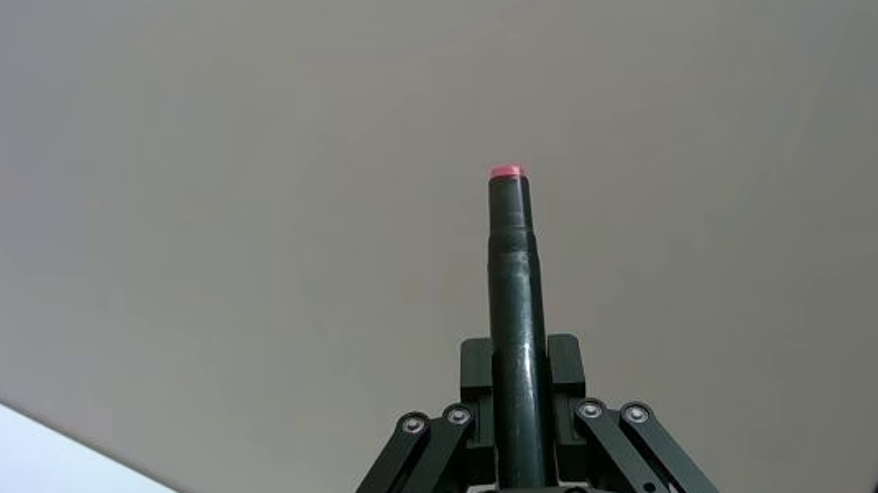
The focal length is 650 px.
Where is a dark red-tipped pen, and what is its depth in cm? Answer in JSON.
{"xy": [515, 288], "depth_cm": 16.0}
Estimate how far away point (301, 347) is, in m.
0.347
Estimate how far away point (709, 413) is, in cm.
29.9
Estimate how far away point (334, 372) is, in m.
0.344
